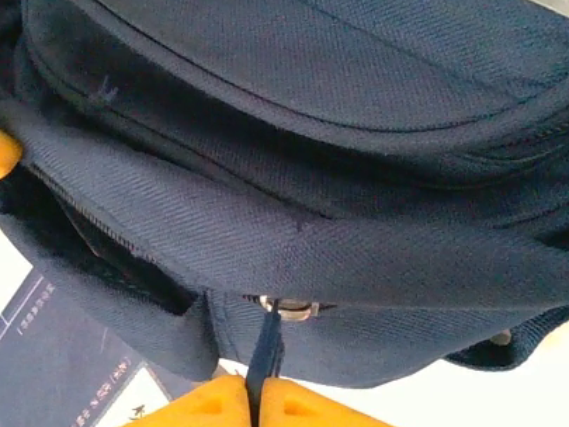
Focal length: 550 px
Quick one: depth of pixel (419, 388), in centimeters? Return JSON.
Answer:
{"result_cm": 21.7}
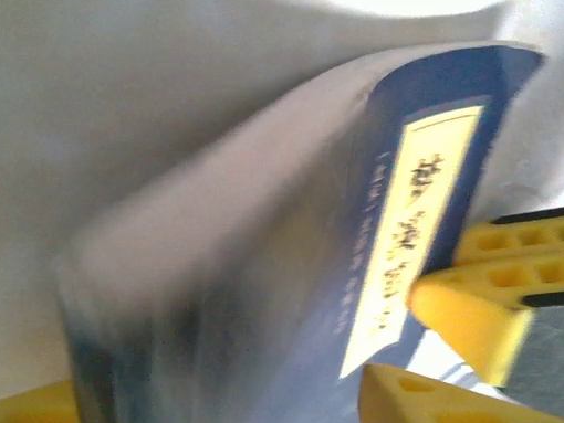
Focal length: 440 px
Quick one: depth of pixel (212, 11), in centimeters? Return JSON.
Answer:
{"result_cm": 7.0}
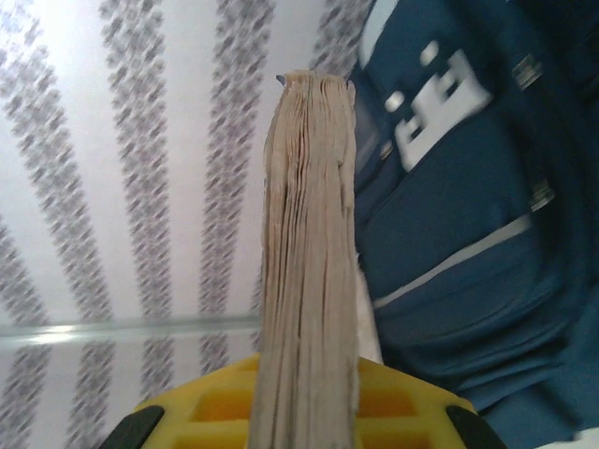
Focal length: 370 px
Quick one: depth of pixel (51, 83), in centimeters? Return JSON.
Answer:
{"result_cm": 47.3}
